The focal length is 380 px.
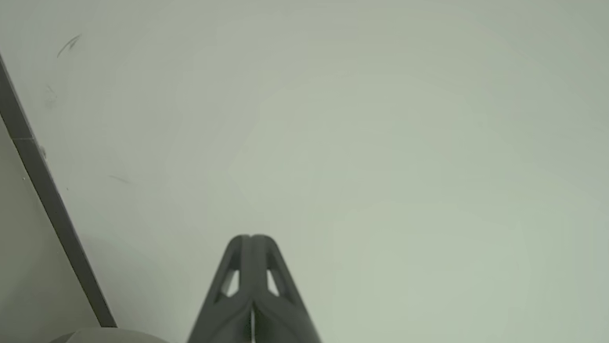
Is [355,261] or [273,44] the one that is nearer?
[273,44]

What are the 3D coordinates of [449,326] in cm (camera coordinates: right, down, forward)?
(37.3, 39.8, 98.3)

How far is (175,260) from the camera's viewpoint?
2.830 feet

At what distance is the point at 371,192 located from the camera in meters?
0.836

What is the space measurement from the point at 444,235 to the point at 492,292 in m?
0.184

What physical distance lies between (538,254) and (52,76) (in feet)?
3.434

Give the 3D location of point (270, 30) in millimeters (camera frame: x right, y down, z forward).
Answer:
(-62, -244, 691)

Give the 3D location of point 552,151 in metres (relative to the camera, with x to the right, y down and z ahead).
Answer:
(0.500, -0.038, 0.835)

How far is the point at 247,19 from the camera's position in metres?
0.679

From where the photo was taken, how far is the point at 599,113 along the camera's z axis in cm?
81.0

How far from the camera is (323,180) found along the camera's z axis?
2.683ft

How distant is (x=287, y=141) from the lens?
2.547 ft

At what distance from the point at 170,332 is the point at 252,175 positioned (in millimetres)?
525

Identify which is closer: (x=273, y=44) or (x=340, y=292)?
(x=273, y=44)

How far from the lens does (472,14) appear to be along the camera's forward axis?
2.324 ft

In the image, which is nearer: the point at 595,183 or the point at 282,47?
the point at 282,47

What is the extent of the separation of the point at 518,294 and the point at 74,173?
3.369 feet

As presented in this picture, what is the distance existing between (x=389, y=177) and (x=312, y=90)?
0.245 meters

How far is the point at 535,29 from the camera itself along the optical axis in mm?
733

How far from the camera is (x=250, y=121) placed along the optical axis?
751 mm

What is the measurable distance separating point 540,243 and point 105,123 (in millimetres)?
933
